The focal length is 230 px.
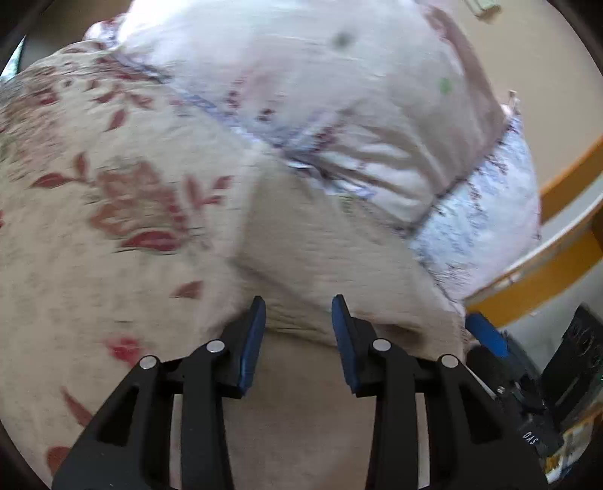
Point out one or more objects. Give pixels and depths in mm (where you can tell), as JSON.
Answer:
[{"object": "floral bedspread", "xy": [94, 196]}, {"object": "plain beige garment", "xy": [321, 264], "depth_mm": 210}]

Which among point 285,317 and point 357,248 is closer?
point 285,317

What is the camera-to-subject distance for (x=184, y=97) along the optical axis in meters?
0.197

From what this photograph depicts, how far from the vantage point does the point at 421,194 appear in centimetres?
29.5

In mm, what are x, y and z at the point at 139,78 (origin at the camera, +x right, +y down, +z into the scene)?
(-180, -187, 158)

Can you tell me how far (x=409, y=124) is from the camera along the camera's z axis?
0.683 ft

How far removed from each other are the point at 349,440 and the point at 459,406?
0.442ft

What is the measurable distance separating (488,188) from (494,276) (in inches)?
10.54

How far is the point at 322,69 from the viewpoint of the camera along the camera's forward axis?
0.542ft

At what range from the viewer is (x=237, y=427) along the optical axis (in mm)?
95

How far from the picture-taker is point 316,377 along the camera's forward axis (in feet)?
0.475

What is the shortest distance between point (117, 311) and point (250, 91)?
210 millimetres

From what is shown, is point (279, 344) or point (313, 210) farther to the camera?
point (313, 210)

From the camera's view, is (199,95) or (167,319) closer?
(167,319)

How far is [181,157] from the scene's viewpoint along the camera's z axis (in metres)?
0.165

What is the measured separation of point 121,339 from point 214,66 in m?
0.229

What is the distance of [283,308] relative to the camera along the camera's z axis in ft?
0.512

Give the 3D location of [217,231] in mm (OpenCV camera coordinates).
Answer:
(-60, -10, 159)
